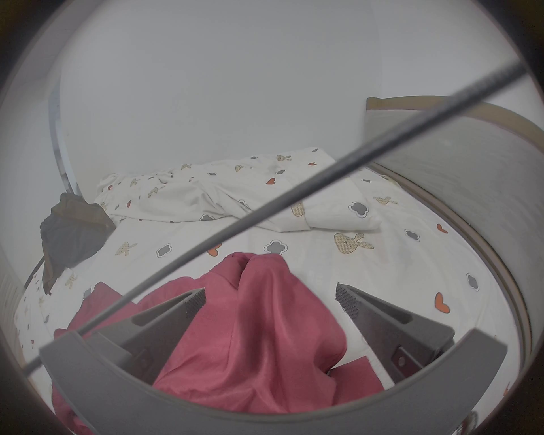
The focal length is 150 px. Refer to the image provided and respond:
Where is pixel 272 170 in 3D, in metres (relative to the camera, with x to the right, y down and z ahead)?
(0.006, -0.210, 0.632)

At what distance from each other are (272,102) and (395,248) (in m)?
0.871

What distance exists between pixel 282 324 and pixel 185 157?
3.427 ft

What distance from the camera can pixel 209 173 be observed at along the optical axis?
64.6 centimetres

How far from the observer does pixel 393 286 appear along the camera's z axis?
189 mm

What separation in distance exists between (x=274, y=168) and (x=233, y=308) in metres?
0.610

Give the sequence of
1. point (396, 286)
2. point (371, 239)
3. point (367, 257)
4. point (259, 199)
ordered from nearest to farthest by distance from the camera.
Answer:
point (396, 286) → point (367, 257) → point (371, 239) → point (259, 199)

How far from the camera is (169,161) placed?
0.838 metres

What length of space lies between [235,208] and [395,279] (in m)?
0.379

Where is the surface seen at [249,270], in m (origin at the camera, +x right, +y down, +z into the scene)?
(-0.021, 0.050, 0.135)

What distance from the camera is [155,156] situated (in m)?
0.814

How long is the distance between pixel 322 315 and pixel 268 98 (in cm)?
93.8

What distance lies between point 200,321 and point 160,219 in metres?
0.449

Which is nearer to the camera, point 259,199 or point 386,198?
point 259,199

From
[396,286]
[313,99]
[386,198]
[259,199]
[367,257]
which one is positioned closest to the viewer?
[396,286]

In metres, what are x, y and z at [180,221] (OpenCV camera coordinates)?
(-0.290, 0.012, 0.421)

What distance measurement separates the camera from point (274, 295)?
11.4 centimetres

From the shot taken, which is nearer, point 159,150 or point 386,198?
point 386,198

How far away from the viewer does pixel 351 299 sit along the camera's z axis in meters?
0.075

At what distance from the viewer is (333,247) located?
0.928 feet

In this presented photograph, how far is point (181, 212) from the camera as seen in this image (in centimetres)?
42.5

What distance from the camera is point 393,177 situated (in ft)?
1.875
